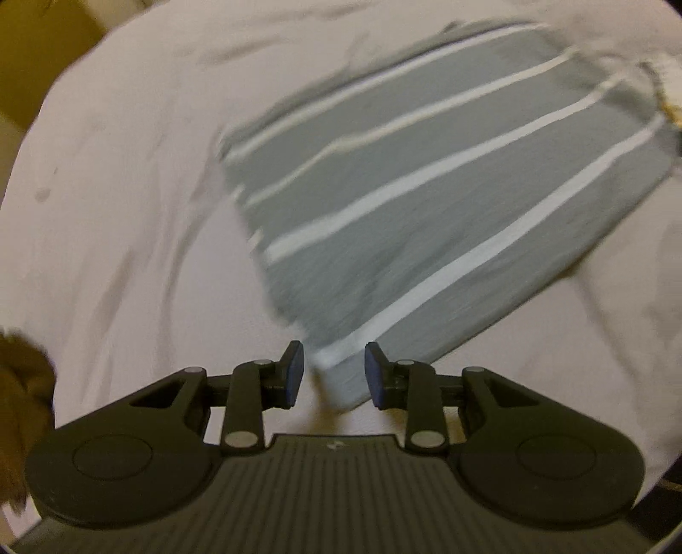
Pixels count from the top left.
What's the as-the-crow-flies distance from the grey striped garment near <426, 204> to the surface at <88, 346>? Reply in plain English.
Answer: My estimate is 38.8cm.
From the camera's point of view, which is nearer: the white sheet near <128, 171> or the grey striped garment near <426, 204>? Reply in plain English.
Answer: Pretty sure it's the grey striped garment.
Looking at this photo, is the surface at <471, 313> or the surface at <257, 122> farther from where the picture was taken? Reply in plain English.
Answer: It would be the surface at <257, 122>.
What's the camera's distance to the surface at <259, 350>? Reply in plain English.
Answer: I'd say 23.5cm.
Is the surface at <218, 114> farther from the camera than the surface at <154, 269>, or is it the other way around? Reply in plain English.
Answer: The surface at <218, 114>, I'd say.
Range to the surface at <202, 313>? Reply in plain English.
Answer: Estimated at 25.8cm.
